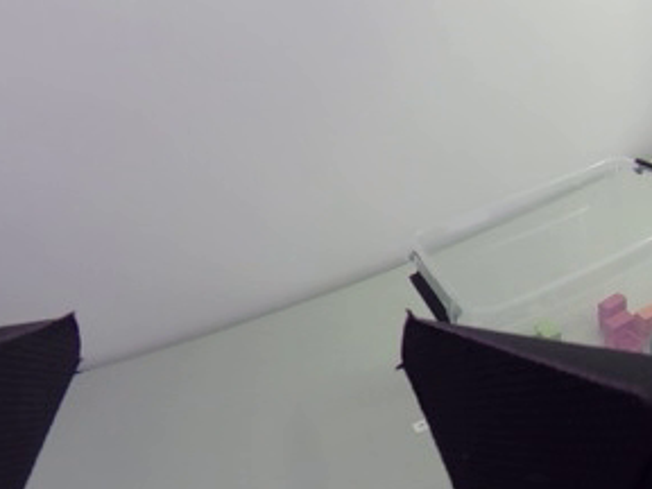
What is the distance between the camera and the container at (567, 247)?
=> The camera is 52.7 cm from the container at (567, 247).
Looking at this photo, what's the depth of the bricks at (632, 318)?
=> 38.9 cm from the camera.
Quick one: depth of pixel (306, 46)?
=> Roughly 73.5 cm from the viewpoint.
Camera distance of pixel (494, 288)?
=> Its depth is about 53.0 cm.
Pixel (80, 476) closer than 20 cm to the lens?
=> No
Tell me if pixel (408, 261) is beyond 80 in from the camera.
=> No
